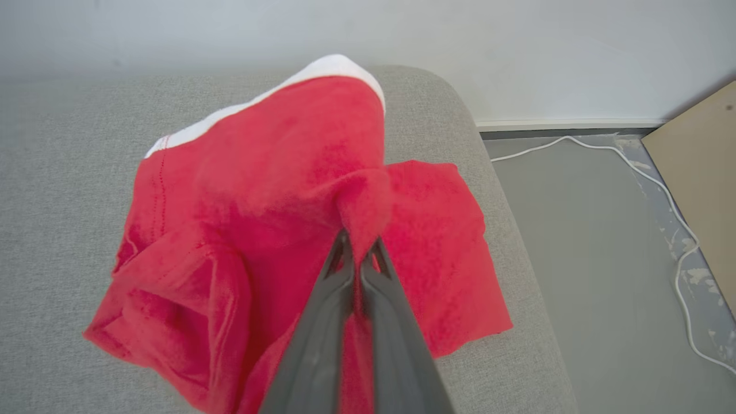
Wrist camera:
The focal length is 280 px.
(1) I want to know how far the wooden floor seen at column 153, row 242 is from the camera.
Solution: Not visible.
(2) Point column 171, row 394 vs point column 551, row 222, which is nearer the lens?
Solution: Point column 171, row 394.
